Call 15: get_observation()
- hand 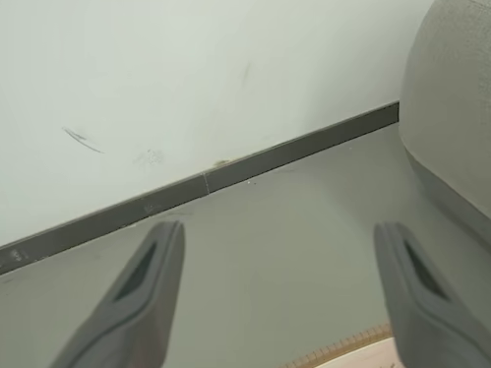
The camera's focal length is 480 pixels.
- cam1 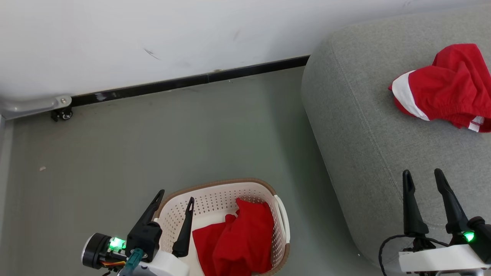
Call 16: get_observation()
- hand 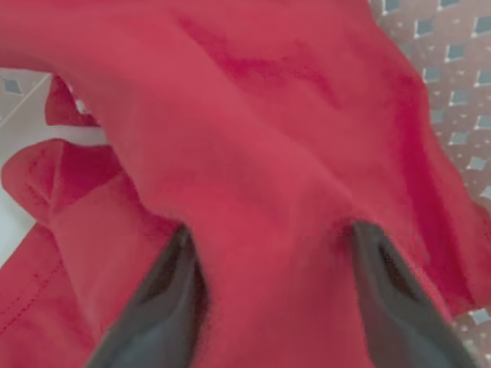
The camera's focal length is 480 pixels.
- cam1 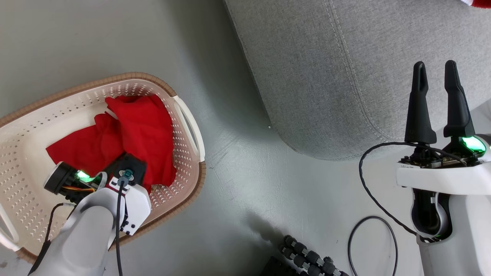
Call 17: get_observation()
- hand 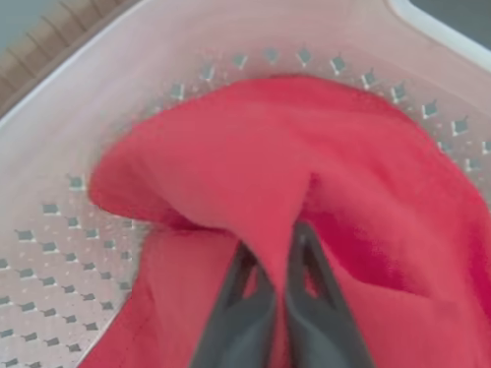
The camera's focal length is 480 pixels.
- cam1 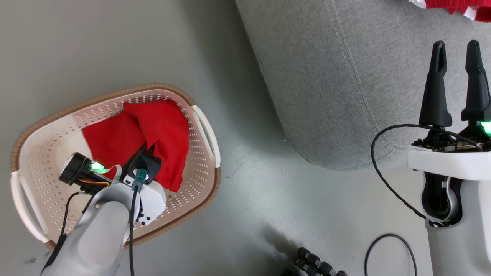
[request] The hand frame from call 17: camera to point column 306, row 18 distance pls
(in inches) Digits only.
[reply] 6.3
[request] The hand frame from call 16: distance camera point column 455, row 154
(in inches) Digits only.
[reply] 6.4
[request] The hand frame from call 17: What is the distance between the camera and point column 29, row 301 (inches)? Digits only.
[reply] 7.8
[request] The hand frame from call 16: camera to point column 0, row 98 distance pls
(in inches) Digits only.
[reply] 7.4
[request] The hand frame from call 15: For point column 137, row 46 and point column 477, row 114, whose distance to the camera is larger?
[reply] point column 137, row 46
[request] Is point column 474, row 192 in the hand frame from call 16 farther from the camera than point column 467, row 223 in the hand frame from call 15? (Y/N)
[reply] N
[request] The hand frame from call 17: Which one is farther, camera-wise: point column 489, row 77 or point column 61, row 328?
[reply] point column 61, row 328
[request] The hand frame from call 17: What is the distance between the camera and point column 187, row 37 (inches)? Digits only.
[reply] 6.5
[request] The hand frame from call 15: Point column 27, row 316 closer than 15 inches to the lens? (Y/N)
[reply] N
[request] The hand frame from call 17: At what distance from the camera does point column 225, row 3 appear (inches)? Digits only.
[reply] 6.1
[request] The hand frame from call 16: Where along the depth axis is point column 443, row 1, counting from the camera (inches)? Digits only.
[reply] 4.9
